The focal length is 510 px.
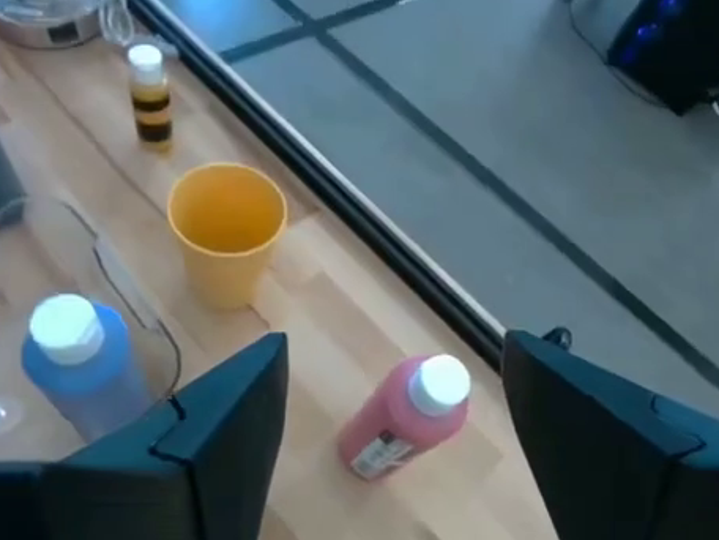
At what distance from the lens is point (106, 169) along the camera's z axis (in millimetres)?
477

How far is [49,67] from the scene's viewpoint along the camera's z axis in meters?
0.526

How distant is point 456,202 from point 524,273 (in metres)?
0.328

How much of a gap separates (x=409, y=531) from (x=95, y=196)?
38.6 cm

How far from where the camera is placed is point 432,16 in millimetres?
2313

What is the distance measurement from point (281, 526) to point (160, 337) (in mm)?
172

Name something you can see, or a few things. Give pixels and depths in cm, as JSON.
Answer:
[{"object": "pink bottle", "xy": [406, 416], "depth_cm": 27.5}]

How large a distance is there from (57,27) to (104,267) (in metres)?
0.284

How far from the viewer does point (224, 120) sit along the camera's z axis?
0.543 metres

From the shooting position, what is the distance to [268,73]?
186.8 cm

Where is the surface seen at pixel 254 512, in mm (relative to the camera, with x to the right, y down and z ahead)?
(-17, 39, 83)

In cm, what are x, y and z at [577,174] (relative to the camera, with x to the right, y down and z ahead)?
(84.7, -37.0, 197.3)

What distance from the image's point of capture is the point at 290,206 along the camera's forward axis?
1.655 feet

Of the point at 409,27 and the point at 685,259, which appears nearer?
the point at 685,259

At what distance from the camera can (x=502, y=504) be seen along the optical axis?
39.7 cm

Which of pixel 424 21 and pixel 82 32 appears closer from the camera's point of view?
pixel 82 32

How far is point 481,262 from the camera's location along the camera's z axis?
1.633 meters
